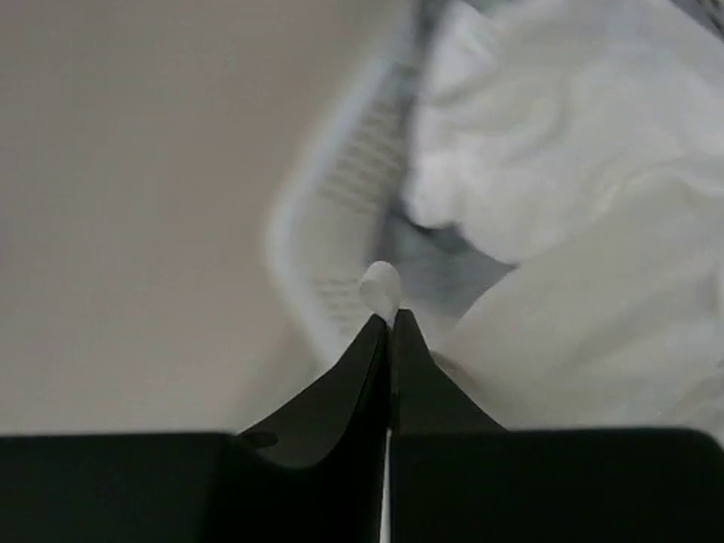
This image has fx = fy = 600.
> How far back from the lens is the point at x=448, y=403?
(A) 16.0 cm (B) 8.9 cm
B
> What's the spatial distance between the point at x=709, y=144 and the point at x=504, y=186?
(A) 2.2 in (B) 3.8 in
B
